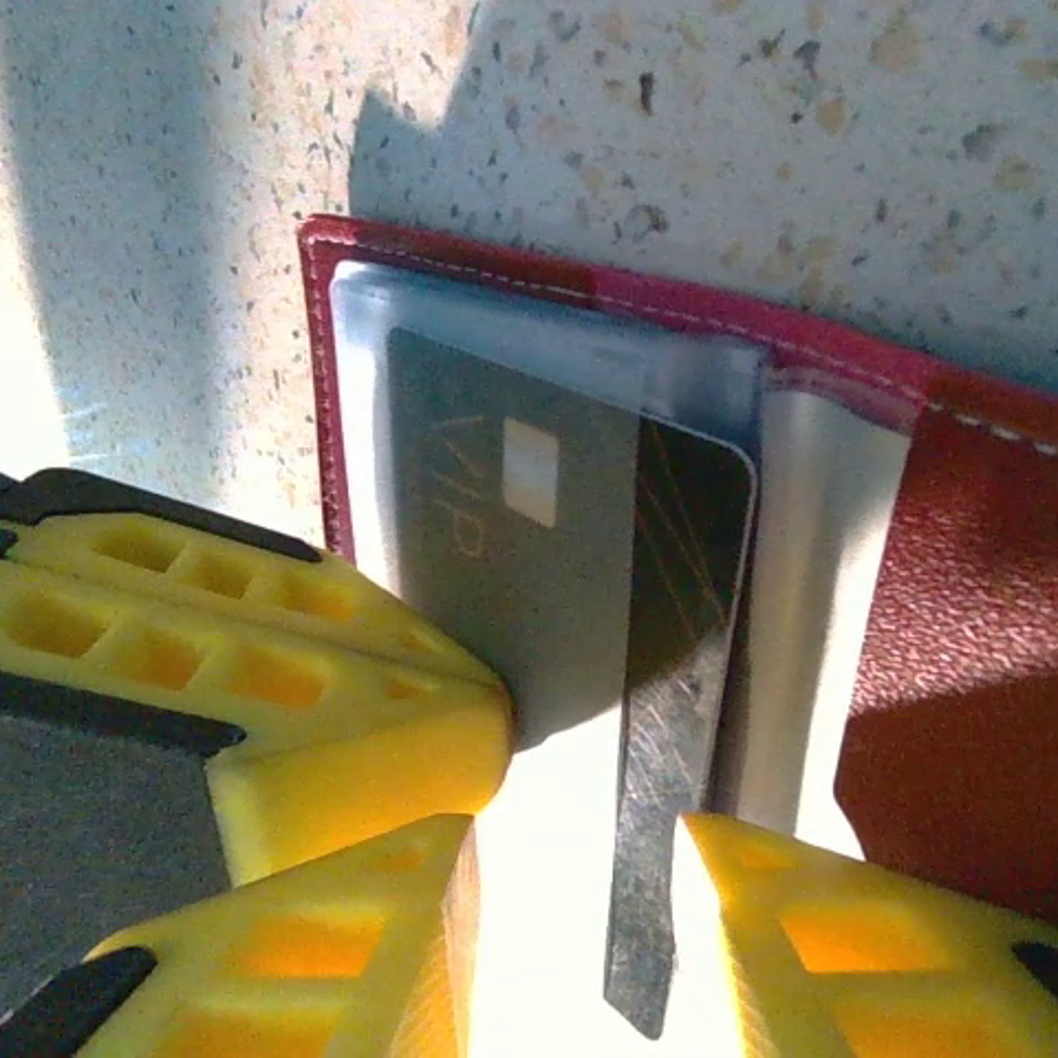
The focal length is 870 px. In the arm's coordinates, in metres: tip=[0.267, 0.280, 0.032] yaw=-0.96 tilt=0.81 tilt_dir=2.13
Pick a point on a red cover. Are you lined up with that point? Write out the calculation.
Red cover: at (1052, 759)
Where the gripper would land if lowered straight down: (648, 807)
Gap right in the image ≈ 0.038 m
Gap up in the image ≈ 0.027 m
Image right, in the arm's axes = (cos(yaw), sin(yaw)) = (cos(-0.96), sin(-0.96)) = (0.574, -0.819)
Image up, in the arm's axes = (-sin(yaw), cos(yaw)) = (0.819, 0.574)
Move = gap right * image right + gap up * image up = 0.038 * (0.574, -0.819) + 0.027 * (0.819, 0.574) = (0.044, -0.016) m
New position = tip + move = (0.267, 0.280) + (0.044, -0.016) = (0.311, 0.264) m
Distance to move = sqrt(0.044^2 + (-0.016)^2) = 0.047 m
Lined up (within 0.02 m)? 0.047 >= 0.02, so no
